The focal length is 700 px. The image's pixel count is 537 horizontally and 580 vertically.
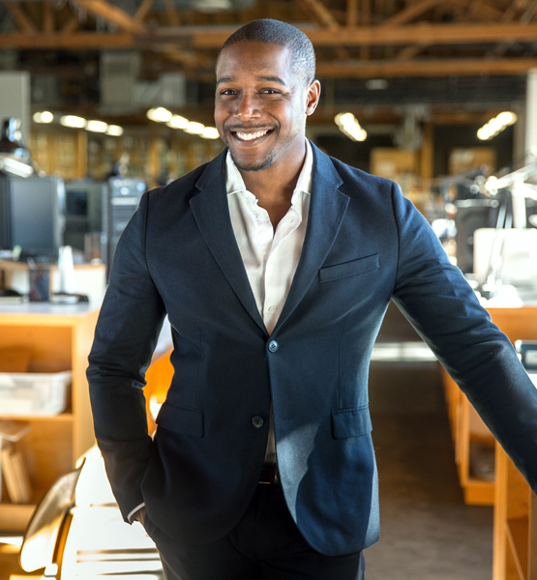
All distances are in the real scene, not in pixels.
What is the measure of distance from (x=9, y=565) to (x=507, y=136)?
2091 centimetres

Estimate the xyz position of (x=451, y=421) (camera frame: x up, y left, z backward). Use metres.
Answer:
(-0.89, -1.23, -4.70)

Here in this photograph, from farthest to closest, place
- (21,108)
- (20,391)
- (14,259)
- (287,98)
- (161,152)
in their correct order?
(161,152) → (21,108) → (14,259) → (20,391) → (287,98)

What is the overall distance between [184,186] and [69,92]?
609 inches

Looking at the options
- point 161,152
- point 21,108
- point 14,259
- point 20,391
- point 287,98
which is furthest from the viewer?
point 161,152

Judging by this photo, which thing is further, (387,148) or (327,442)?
(387,148)

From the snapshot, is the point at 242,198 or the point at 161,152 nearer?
the point at 242,198

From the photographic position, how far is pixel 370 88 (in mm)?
14633

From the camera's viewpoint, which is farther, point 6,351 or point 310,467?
point 6,351

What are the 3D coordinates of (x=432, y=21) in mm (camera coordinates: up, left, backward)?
(5056, -3097, -13133)

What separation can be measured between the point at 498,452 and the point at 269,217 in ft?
4.60

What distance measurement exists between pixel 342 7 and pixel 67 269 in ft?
34.9

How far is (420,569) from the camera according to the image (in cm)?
280

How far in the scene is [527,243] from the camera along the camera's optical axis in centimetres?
364

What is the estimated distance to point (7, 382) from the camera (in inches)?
118

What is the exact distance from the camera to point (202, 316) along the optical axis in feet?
3.90

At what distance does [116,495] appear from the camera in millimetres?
1305

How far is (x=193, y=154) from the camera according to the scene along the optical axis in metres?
22.1

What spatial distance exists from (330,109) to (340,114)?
1.09 meters

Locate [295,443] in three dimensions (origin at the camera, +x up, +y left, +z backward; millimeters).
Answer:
(-264, -47, -1202)

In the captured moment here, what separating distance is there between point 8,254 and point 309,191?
3.78 meters

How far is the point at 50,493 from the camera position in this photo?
1.83 m

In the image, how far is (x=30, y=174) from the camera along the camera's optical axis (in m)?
5.64
